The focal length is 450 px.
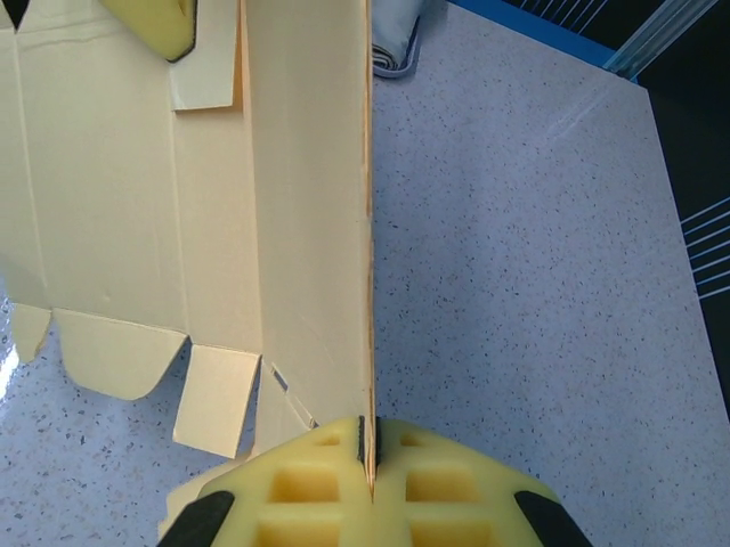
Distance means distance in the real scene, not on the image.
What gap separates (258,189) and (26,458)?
24.7cm

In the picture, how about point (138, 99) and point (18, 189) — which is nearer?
point (138, 99)

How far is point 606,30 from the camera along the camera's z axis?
715 mm

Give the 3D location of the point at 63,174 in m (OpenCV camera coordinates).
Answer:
(-0.132, -0.045, 0.192)

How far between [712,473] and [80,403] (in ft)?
1.867

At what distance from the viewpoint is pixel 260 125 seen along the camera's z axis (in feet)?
0.508

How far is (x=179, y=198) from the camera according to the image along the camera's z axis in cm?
18.4

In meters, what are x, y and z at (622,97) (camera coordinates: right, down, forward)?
(0.390, -0.276, 0.675)

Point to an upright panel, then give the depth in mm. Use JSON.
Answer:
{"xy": [308, 227], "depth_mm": 119}

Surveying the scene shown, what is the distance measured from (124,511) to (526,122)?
0.578 metres

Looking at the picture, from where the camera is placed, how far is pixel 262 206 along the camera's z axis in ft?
0.533

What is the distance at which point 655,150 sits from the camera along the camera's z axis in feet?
2.119

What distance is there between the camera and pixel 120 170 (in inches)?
7.33

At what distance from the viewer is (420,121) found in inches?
19.93

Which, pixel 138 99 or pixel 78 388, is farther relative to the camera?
pixel 78 388

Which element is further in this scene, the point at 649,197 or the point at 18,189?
the point at 649,197

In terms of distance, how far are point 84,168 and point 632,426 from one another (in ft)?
1.619

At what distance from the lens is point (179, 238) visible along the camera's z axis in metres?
0.187
